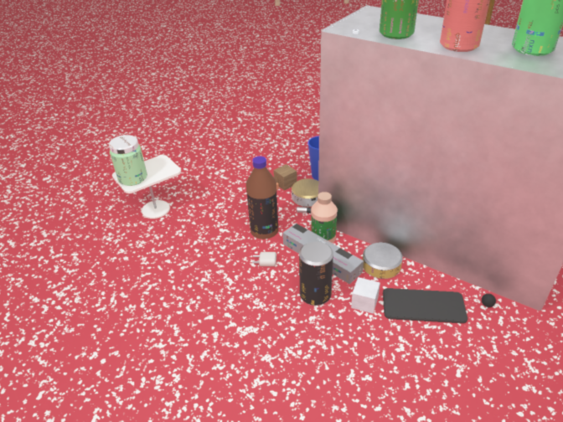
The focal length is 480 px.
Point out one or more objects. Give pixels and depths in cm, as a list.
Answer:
- bottle [262, 200]: 106.8 cm
- can [316, 273]: 91.2 cm
- block [285, 177]: 126.5 cm

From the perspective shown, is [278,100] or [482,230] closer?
[482,230]

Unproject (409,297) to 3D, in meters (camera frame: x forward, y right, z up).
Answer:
(0.971, 0.260, -0.176)

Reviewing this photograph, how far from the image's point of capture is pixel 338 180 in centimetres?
106.5

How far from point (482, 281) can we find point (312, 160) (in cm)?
52.6

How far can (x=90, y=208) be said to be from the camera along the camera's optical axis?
4.117ft

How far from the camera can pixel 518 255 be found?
0.903 metres

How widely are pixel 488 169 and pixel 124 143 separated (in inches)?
29.63

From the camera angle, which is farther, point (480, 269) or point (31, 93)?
point (31, 93)

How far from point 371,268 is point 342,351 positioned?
0.204m

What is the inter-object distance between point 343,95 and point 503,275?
47.9 cm

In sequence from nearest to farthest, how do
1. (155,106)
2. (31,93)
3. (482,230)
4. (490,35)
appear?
(490,35) → (482,230) → (155,106) → (31,93)

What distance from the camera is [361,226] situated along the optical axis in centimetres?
110.0

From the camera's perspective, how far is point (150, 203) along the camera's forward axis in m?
1.253

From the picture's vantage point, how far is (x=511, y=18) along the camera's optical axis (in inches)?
93.57

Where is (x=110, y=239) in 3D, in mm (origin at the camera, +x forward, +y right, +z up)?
(1159, -406, -67)

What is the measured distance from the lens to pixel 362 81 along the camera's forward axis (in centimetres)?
89.8

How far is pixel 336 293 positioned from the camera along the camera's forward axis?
3.276 ft
